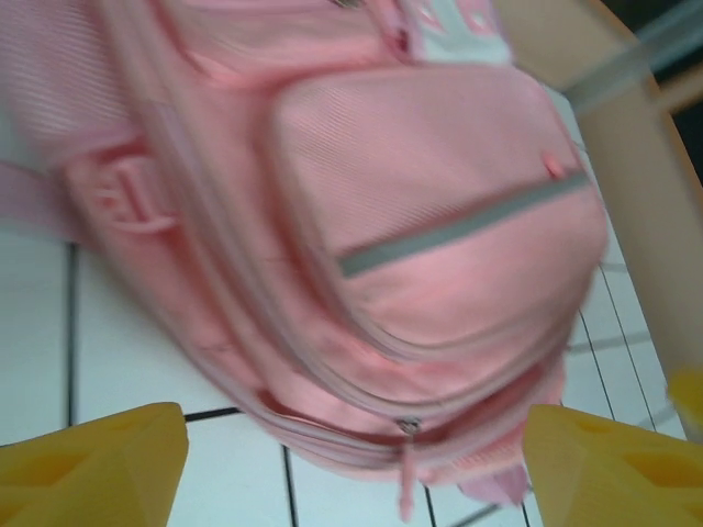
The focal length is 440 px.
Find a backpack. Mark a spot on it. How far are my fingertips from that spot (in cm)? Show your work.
Where the fingertips would meet: pixel (355, 424), depth: about 9.4 cm
Backpack: pixel (347, 203), depth: about 18.5 cm
Forward = object depth - fingertip depth = 18.5 - 9.4 = 9.1 cm
Right of the fingertips: about -0.2 cm
Down from the fingertips: about -6.1 cm
Straight-line distance = sqrt(forward^2 + right^2 + down^2) = sqrt(9.1^2 + (-0.2)^2 + (-6.1)^2) = 11.0 cm
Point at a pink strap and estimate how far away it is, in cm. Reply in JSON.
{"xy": [33, 198], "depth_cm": 19.4}
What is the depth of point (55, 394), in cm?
18.1
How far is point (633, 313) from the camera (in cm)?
59.5
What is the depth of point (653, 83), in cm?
67.8
